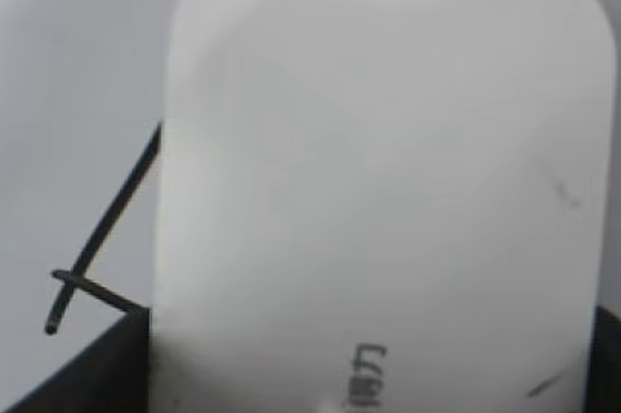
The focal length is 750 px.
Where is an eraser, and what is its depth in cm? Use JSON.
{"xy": [381, 244], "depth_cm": 10.2}
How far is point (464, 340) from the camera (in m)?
0.102
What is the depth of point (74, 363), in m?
0.098
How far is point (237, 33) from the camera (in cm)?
10.0
